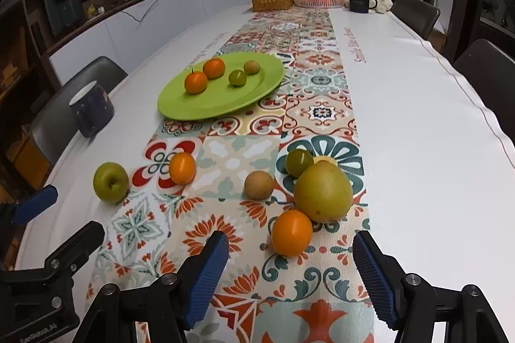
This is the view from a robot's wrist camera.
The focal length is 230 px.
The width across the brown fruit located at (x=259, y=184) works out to 0.026 m.
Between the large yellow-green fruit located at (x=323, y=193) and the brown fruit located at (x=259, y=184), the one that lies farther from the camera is the brown fruit.
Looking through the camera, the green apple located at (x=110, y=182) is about 0.199 m away.
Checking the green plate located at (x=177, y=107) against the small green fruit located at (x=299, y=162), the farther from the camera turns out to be the green plate.
